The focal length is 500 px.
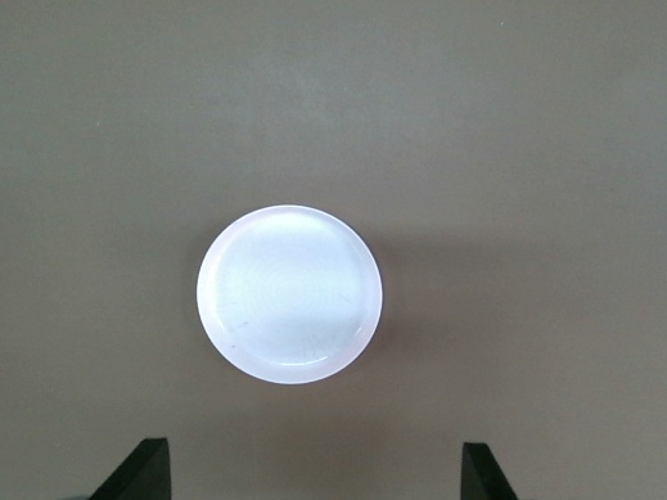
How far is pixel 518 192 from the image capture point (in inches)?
19.45

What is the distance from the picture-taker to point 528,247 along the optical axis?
0.503 m

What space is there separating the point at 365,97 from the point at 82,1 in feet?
0.893

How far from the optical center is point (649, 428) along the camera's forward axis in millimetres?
532

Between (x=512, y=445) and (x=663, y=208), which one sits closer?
(x=663, y=208)

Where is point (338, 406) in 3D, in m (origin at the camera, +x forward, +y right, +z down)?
(0.533, 0.006, 0.170)

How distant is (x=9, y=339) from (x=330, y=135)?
0.395 m

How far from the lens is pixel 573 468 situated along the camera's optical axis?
54.0 centimetres

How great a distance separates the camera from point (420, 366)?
52.4 cm

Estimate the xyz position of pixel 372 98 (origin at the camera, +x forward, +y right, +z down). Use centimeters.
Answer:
(48.2, 3.7, -14.5)

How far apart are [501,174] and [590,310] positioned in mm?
176

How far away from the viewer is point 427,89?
1.574 ft

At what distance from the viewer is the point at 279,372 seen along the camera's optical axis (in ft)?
1.699

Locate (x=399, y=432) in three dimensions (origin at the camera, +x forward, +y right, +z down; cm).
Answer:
(53.6, 7.2, 20.1)

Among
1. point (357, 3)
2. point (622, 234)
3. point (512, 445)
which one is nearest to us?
point (357, 3)

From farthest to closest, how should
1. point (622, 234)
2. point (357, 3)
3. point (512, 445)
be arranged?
point (512, 445) > point (622, 234) > point (357, 3)

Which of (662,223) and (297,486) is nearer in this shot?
(662,223)

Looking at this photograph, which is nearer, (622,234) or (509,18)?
(509,18)

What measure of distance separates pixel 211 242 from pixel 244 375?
0.146 metres

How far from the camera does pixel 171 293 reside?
1.688ft

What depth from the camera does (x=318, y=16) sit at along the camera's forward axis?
470 mm

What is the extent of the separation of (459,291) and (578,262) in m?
0.128

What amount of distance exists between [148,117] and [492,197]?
345mm
